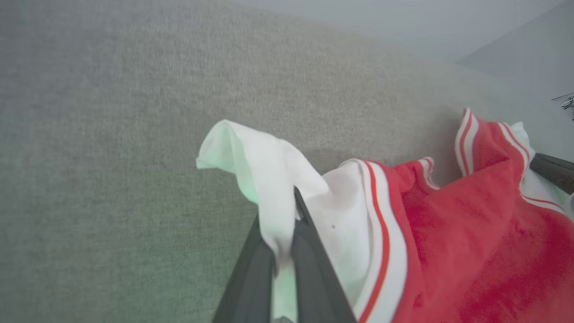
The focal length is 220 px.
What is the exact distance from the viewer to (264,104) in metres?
0.161

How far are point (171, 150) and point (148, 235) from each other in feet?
0.161

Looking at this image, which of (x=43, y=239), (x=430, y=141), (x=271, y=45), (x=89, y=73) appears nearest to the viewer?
(x=43, y=239)

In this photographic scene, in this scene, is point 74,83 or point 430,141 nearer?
point 74,83

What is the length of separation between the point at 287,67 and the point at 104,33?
0.124 metres

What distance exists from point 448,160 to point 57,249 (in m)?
0.317

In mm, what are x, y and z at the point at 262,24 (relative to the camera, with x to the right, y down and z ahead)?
(-20, -123, 182)

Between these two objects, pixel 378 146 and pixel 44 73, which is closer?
pixel 44 73

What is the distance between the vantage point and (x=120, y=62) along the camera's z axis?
0.430 feet

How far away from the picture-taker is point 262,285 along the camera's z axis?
0.060 metres

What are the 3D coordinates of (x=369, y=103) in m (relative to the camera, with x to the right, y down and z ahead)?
(0.077, -0.063, 0.205)

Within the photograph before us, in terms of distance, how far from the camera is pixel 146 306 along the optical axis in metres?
0.109

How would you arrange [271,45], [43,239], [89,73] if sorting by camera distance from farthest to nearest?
1. [271,45]
2. [89,73]
3. [43,239]

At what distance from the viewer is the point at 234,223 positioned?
13.3 centimetres

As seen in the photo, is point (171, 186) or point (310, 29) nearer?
point (171, 186)

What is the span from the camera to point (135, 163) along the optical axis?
4.76 inches

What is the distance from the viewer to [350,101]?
0.195 meters

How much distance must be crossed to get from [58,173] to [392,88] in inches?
10.61

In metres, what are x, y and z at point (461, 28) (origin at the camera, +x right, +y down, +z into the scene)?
(0.351, -0.286, 0.424)

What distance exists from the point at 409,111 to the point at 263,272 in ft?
0.751

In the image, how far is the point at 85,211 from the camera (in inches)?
4.27

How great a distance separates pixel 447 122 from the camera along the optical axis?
0.251 metres

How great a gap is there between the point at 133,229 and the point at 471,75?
1.435ft
